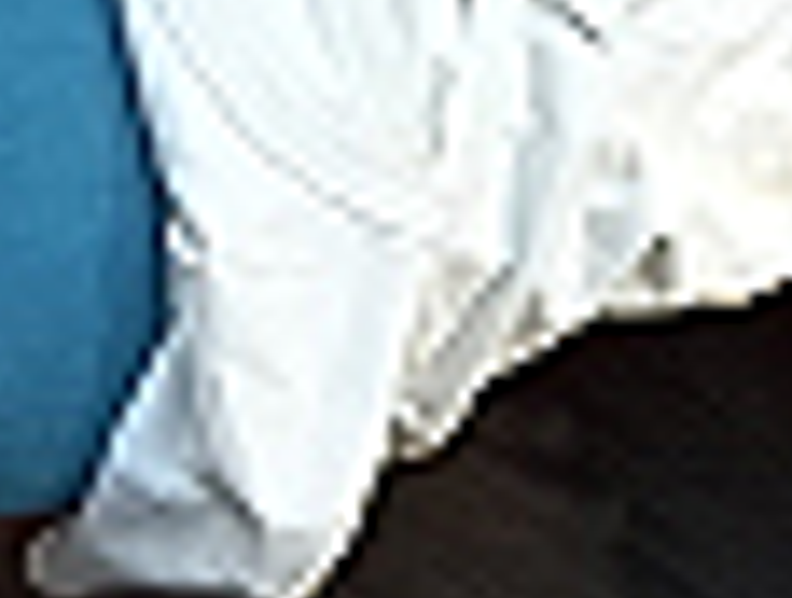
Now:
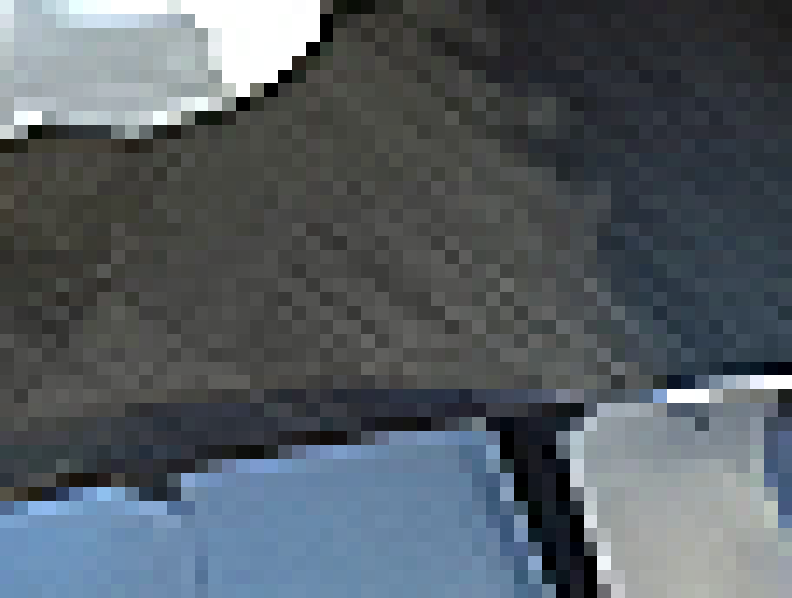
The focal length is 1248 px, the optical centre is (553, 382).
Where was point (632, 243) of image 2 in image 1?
[644, 550]
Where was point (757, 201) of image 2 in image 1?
[765, 496]
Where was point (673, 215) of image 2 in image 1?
[685, 520]
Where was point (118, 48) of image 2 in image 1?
[171, 585]
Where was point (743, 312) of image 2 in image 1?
out of view
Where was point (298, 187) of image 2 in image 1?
hidden
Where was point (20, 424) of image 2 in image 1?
out of view
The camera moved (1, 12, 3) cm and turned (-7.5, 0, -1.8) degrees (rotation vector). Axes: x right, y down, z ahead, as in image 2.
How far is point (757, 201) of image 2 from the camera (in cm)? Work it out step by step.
Match in image 1: (765, 496)
Lens distortion: small
Without the rotation = (765, 496) rotated by (7.5, 0, 1.8) degrees = (763, 339)
Shift in y = 339 - 201 = 138 px
Pixels from centre = 339 - 382 = -43 px
Depth = (focal length * move down - pixels from centre * move ahead) / shift = (1248 * 12 - (-43) * 3) / 138 = (14976 - (-129)) / 138 = 15105 / 138 = 109.5 cm
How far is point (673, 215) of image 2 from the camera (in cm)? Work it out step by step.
Match in image 1: (685, 520)
Lens distortion: small
Without the rotation = (685, 520) rotated by (7.5, 0, 1.8) degrees = (682, 360)
Shift in y = 360 - 215 = 145 px
Pixels from centre = 360 - 382 = -22 px
Depth = (focal length * move down - pixels from centre * move ahead) / shift = (1248 * 12 - (-22) * 3) / 145 = (14976 - (-66)) / 145 = 15042 / 145 = 103.7 cm
